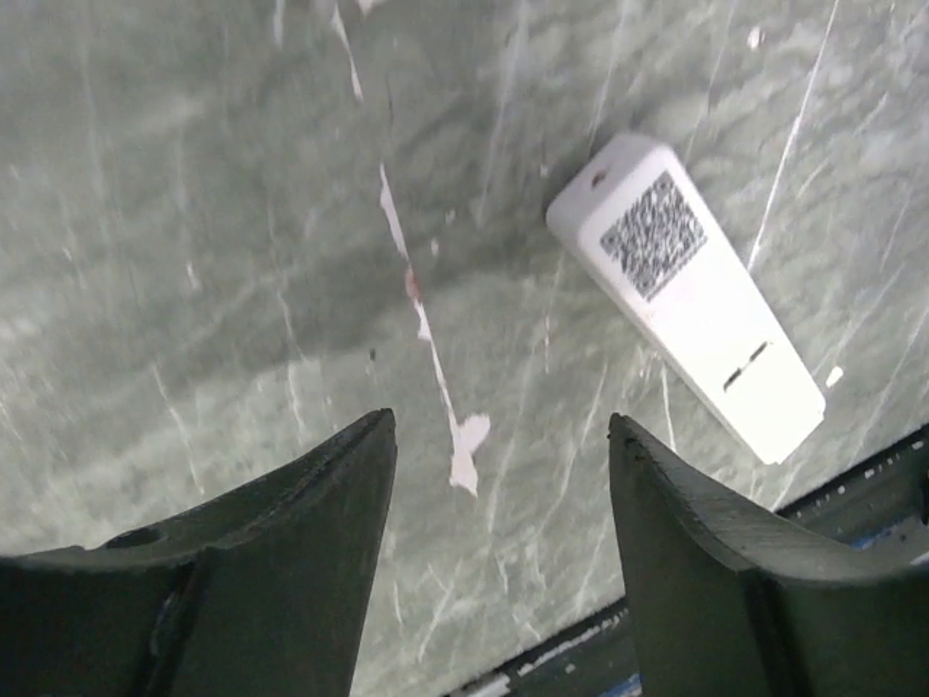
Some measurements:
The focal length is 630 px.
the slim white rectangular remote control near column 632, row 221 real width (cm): 4
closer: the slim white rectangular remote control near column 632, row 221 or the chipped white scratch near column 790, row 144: slim white rectangular remote control
